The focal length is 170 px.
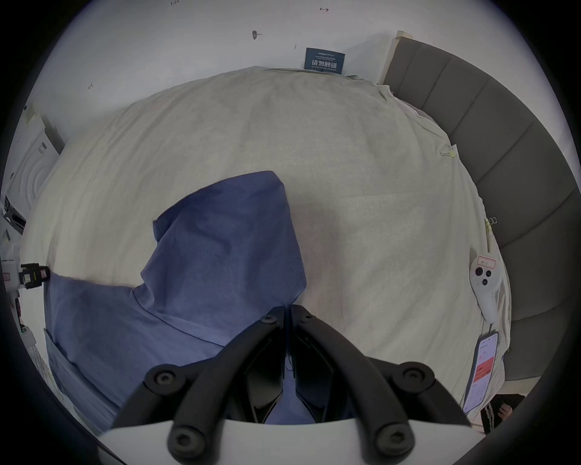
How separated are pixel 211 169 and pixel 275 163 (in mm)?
91

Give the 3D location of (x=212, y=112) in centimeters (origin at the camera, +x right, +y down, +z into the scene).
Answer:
(-16.8, -25.9, 28.8)

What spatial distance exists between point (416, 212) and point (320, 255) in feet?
0.527

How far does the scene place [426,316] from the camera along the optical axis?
0.152 meters

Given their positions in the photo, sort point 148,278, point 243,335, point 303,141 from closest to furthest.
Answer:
point 243,335 → point 148,278 → point 303,141

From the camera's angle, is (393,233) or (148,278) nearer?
(148,278)

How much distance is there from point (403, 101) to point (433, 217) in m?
0.489

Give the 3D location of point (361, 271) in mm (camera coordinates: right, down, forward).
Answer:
(76, 41, 172)

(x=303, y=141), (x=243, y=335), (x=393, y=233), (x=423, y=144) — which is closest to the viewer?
(x=243, y=335)

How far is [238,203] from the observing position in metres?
0.172

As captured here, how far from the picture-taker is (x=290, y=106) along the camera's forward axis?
0.987 ft

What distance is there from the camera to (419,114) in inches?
13.00

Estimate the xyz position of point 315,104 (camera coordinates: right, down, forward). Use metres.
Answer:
(0.056, -0.287, 0.313)

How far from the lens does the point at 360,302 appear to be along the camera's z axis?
0.160 metres

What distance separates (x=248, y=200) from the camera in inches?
6.81

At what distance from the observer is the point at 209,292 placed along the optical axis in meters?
0.147

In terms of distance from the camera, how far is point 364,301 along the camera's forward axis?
0.160 m

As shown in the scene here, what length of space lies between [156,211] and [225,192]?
0.365ft

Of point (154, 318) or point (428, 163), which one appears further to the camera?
point (428, 163)

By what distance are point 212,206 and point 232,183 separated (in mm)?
33

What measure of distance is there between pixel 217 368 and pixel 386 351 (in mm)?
179

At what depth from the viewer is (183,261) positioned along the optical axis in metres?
0.154

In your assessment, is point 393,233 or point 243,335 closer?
point 243,335
